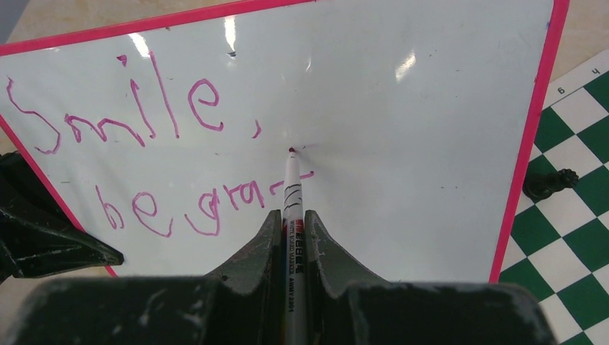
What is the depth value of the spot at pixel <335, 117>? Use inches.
7.3 in
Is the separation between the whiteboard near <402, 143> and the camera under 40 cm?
yes
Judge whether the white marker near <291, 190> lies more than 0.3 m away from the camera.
no
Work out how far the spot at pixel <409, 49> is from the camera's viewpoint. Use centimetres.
15.9 cm
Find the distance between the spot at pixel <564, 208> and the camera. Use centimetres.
29.9 cm
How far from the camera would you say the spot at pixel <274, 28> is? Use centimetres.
16.3 cm
